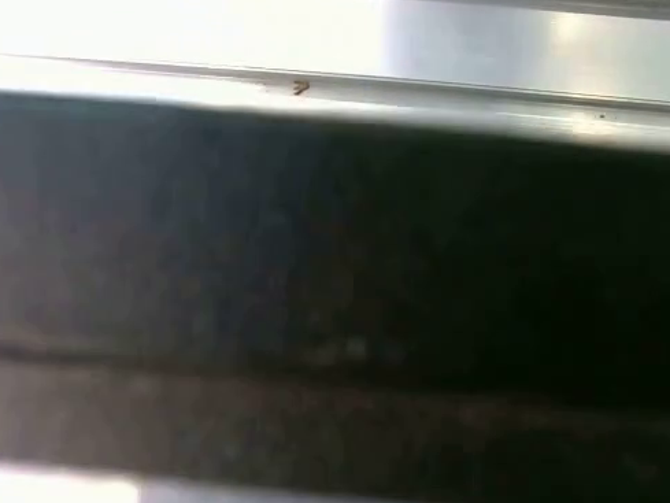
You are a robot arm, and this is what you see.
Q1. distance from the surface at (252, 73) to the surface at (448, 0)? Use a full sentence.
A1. The 3D distance between the surface at (252, 73) and the surface at (448, 0) comes to 7.7 cm.

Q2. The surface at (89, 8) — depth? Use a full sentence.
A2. The surface at (89, 8) has a depth from the camera of 20.6 cm.

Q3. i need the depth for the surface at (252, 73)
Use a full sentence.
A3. As far as I can tell, the surface at (252, 73) is 20.5 cm from the camera.

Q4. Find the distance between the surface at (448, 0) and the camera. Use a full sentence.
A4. The surface at (448, 0) is at a depth of 20.4 cm.

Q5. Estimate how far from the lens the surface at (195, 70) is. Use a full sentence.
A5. From the lens, the surface at (195, 70) is about 20.5 cm away.

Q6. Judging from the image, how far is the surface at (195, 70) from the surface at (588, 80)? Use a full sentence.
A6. A string stretched from the surface at (195, 70) to the surface at (588, 80) would measure 14.4 cm.

